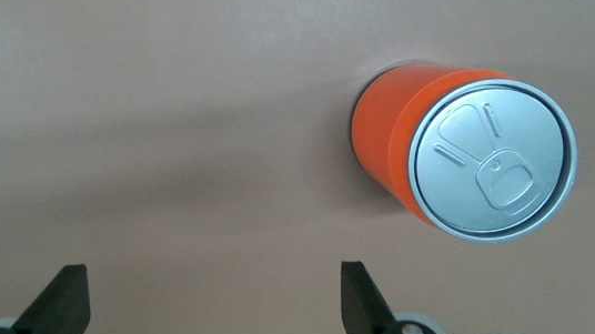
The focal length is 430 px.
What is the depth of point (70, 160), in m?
0.64
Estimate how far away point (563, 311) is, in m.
0.66
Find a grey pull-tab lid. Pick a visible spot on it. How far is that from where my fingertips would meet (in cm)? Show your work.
Where the fingertips would meet: pixel (215, 269), depth ~ 16.4 cm
Grey pull-tab lid: pixel (493, 149), depth ~ 41.8 cm
Forward = object depth - fingertip depth = 41.8 - 16.4 = 25.4 cm
Right of the fingertips ~ 25.6 cm
Down from the fingertips ~ -2.4 cm
Straight-line distance = sqrt(forward**2 + right**2 + down**2) = sqrt(25.4**2 + 25.6**2 + (-2.4)**2) = 36.1 cm
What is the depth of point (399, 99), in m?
0.49
